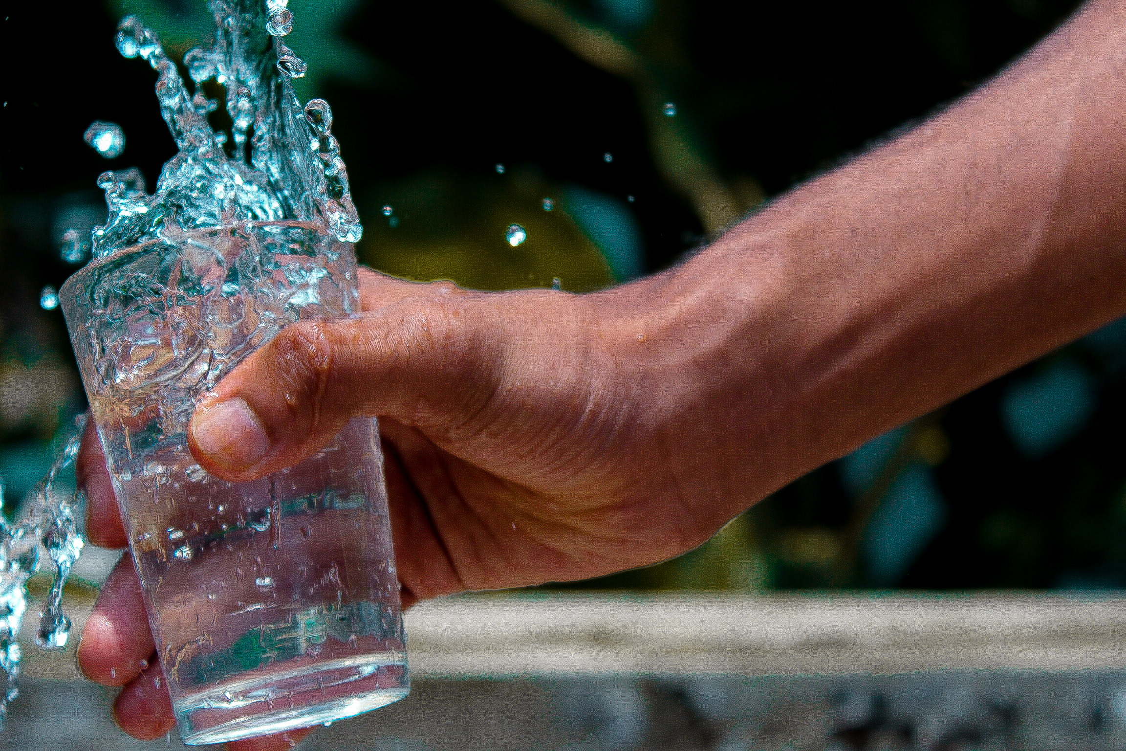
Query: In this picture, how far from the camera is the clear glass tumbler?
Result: 13.8 inches
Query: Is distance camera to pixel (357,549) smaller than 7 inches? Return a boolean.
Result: false
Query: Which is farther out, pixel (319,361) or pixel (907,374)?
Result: pixel (907,374)
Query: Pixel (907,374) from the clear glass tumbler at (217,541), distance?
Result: 7.9 inches
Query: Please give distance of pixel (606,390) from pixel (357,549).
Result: 3.3 inches
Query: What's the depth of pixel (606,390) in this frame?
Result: 16.0 inches
